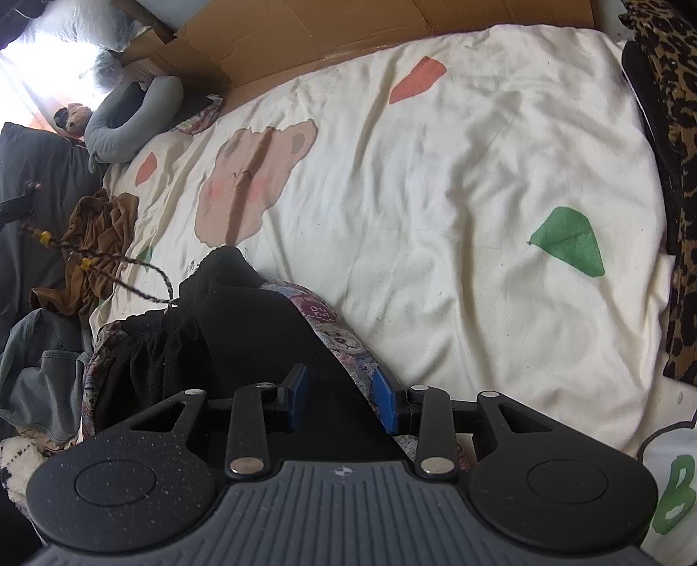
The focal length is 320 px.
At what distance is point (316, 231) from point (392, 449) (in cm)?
19.4

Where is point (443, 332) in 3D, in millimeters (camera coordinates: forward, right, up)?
(192, 60, -23)

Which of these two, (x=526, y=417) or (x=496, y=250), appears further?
(x=496, y=250)

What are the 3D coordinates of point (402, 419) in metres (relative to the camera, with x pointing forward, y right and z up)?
(0.095, 0.018, -0.039)

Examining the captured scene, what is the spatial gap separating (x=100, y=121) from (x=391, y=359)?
85.4 centimetres

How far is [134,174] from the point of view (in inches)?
21.76

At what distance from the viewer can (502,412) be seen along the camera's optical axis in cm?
8.1

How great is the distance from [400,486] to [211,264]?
248 millimetres

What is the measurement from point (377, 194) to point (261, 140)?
22.1cm

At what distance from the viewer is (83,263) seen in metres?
0.513

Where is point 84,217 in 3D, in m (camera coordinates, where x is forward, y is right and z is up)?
(0.536, -0.583, 0.174)

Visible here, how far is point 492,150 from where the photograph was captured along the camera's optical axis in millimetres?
213

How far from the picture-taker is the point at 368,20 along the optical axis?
0.339m

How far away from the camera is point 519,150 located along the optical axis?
0.658 ft

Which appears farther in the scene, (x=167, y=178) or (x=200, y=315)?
(x=167, y=178)

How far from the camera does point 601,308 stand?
5.56 inches

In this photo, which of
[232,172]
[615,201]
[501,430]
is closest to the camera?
[501,430]

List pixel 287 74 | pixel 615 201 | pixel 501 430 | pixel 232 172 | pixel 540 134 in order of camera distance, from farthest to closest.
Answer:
pixel 287 74 > pixel 232 172 > pixel 540 134 > pixel 615 201 > pixel 501 430

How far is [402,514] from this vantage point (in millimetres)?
44

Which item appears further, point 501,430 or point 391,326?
point 391,326

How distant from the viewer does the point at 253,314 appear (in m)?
0.216

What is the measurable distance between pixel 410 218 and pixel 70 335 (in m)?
0.697

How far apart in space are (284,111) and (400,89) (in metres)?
0.174
